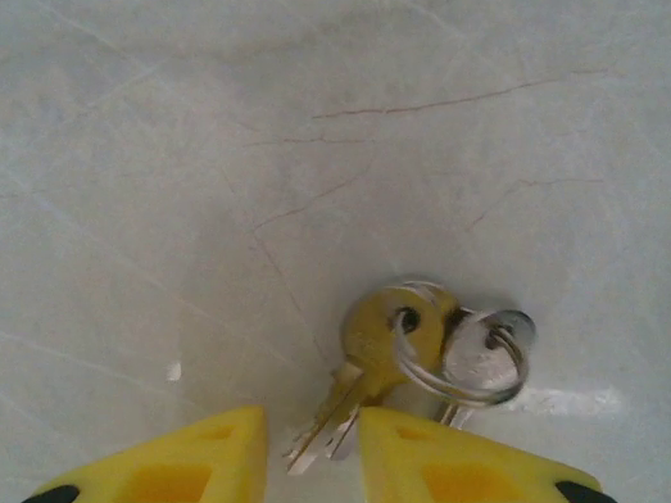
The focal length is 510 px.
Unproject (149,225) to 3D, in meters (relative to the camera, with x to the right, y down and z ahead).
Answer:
(-0.030, -0.004, 0.081)

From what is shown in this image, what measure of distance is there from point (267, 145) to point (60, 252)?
0.131ft

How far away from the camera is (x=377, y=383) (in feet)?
0.294

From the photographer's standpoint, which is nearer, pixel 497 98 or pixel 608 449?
pixel 497 98

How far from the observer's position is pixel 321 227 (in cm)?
8.1

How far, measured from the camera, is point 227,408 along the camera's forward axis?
92mm

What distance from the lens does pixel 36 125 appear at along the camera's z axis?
0.076 metres

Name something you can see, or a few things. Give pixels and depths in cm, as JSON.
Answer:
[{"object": "silvery key", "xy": [480, 354], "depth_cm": 8.8}]

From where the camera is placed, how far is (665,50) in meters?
0.072

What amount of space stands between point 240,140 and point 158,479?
0.051m

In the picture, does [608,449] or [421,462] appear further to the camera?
[608,449]

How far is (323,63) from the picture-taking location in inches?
2.87

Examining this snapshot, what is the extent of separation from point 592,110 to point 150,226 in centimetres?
7.0

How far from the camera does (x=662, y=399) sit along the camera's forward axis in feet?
0.299

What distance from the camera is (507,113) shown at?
0.247 ft

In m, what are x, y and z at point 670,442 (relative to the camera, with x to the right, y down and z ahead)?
(0.060, 0.034, 0.094)

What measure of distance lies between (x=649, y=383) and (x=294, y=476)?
0.217 ft
